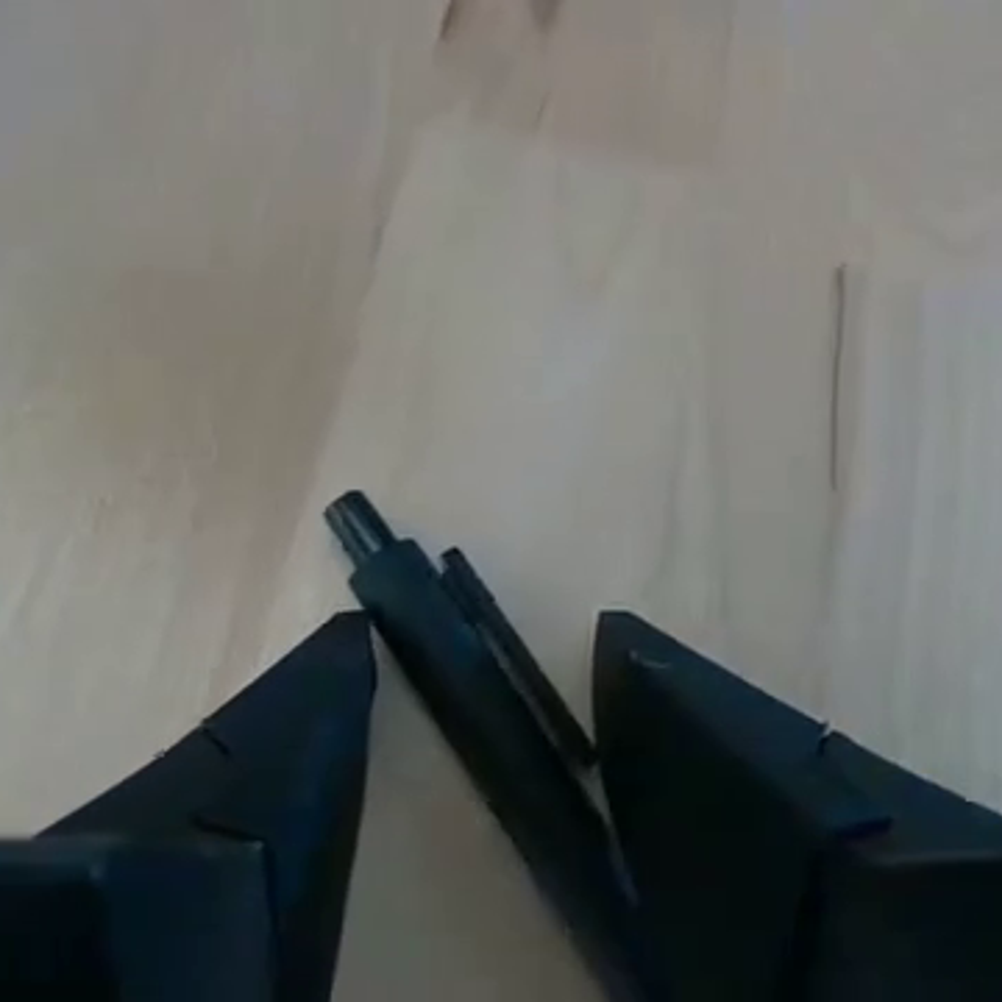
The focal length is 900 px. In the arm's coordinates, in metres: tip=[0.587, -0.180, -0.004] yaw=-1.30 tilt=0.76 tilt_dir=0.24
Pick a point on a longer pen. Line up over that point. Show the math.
Longer pen: pixel (385, 583)
Where the gripper would land: (478, 666)
Gap right in the picture ≈ -0.011 m
Gap up in the picture ≈ 0.007 m
Picture right, in the arm's axes = (cos(yaw), sin(yaw)) = (cos(-1.30), sin(-1.30)) = (0.267, -0.964)
Picture up, in the arm's axes = (-sin(yaw), cos(yaw)) = (0.964, 0.267)
Move = gap right * picture right + gap up * picture up = -0.011 * (0.267, -0.964) + 0.007 * (0.964, 0.267) = (0.004, 0.012) m
Goal = tip + move = (0.587, -0.180) + (0.004, 0.012) = (0.591, -0.168) m
Distance to move = sqrt(0.004^2 + 0.012^2) = 0.013 m
Lined up to begin with (within 0.02 m)? 0.013 < 0.02, so yes
